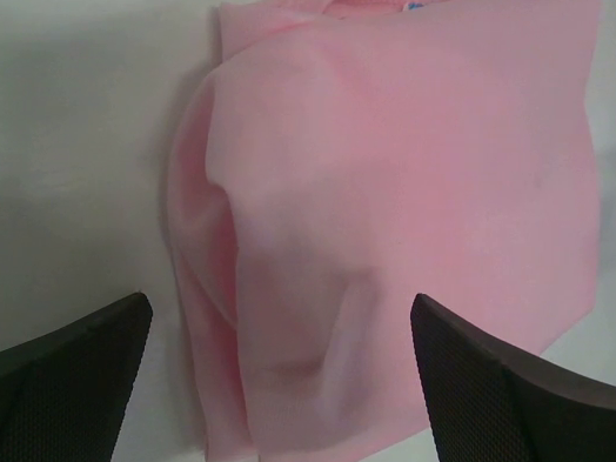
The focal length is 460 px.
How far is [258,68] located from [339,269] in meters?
0.061

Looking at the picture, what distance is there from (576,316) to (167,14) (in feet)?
0.855

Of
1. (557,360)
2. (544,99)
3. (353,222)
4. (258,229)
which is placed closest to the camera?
(258,229)

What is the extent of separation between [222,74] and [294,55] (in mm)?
21

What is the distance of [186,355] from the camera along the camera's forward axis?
0.529 ft

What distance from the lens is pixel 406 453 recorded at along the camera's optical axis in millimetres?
249

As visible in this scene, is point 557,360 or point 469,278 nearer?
point 469,278

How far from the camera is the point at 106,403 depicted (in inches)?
4.51

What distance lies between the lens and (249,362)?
137 mm

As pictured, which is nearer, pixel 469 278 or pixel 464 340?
pixel 464 340

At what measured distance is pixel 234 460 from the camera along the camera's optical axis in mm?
176

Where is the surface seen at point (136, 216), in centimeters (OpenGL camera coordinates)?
(-5.4, 0.4, -14.5)

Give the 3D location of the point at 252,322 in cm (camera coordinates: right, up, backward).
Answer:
(-1.6, -2.6, -12.8)

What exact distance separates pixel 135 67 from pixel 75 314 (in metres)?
0.077

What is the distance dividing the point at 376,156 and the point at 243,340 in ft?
0.226

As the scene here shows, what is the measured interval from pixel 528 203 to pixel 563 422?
6.47 inches

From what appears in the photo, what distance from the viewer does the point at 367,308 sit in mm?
150

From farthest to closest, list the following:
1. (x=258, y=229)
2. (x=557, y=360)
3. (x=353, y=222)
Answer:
(x=557, y=360), (x=353, y=222), (x=258, y=229)

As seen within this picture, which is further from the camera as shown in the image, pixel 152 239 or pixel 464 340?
pixel 152 239

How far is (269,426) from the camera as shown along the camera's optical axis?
149 mm

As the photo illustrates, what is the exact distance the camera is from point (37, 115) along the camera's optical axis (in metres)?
0.125

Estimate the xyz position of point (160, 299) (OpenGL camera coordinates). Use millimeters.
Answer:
(-50, -23, -153)

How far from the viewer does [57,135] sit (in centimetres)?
12.8
